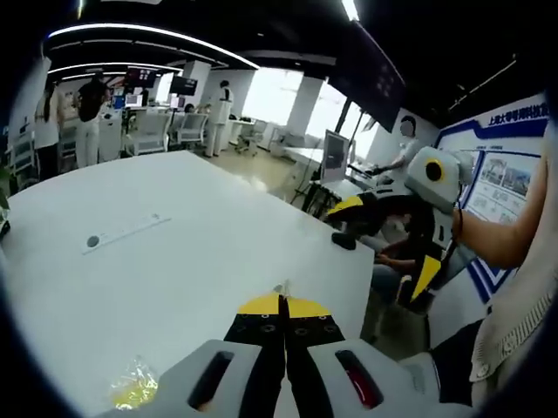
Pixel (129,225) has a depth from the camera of 36.7 centimeters.
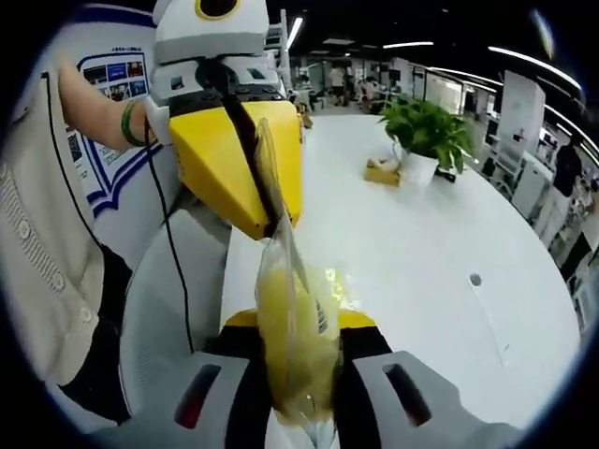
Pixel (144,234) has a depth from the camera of 140.6 centimeters.
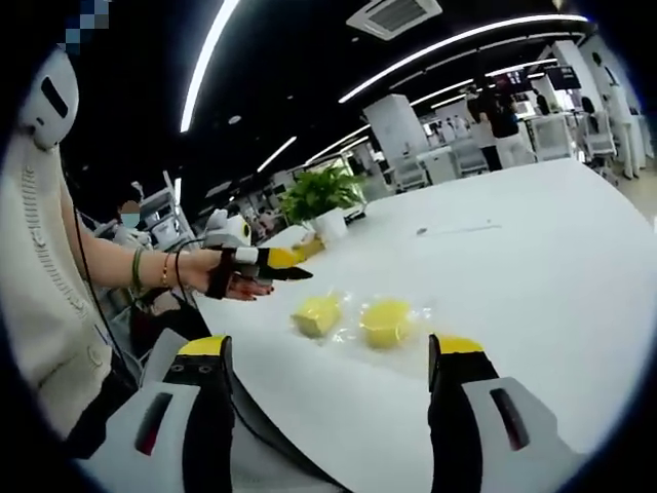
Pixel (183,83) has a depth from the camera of 151.7 centimeters.
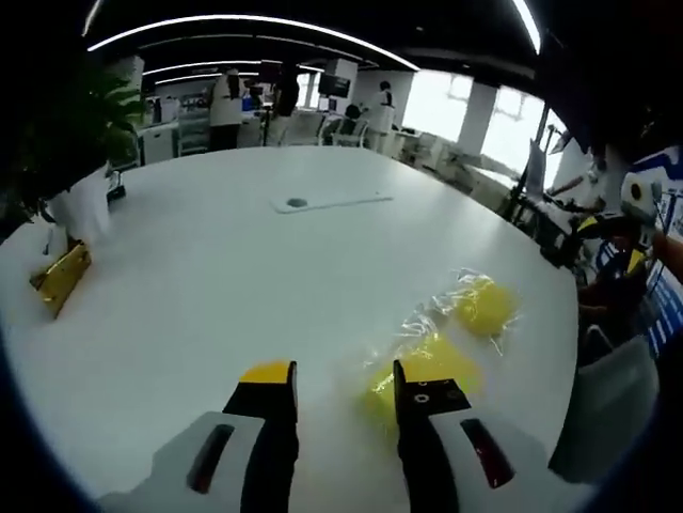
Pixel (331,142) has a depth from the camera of 292.2 centimeters.
